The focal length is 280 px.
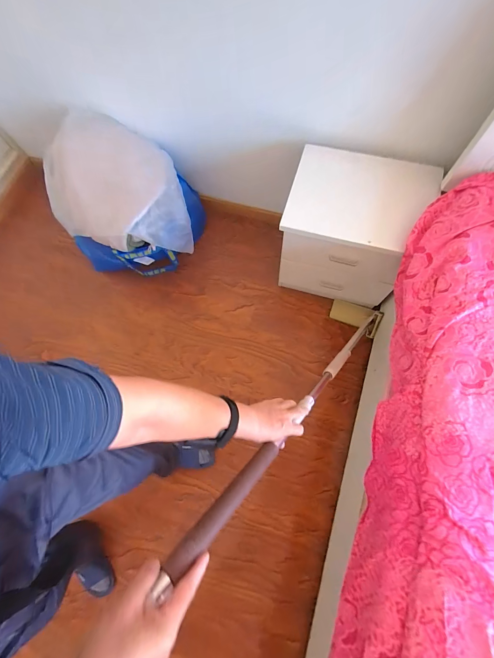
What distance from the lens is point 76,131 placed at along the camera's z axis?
0.97 meters

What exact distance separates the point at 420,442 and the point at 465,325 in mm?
295

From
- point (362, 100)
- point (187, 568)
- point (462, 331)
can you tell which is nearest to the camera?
point (187, 568)

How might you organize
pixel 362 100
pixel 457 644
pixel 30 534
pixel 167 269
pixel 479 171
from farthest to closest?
pixel 167 269 > pixel 362 100 > pixel 479 171 > pixel 457 644 > pixel 30 534

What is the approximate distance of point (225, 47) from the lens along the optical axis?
2.047 feet

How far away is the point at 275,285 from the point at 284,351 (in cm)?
31.7

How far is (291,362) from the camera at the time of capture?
1.24 m

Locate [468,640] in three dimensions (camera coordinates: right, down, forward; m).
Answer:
(0.390, 0.550, 0.494)

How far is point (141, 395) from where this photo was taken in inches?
12.79

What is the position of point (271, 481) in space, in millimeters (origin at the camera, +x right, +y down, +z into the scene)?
(95, 589, 1084)

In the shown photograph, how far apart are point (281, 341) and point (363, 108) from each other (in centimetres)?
88.7

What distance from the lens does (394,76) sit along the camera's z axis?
0.82m

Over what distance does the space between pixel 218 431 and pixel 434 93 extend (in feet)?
3.88

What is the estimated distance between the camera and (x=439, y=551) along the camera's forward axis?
53.5 cm

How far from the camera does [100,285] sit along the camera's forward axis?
1.38m

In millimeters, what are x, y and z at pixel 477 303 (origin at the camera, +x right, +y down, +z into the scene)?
(556, -61, 677)

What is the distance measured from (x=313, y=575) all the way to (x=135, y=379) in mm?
1112

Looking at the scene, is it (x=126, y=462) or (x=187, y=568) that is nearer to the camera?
(x=187, y=568)

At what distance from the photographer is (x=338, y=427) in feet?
3.71

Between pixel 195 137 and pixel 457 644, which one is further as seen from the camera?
pixel 195 137

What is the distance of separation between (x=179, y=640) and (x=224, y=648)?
0.521 feet

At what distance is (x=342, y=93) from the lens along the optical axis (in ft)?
2.81

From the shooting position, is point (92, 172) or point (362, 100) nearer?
point (362, 100)
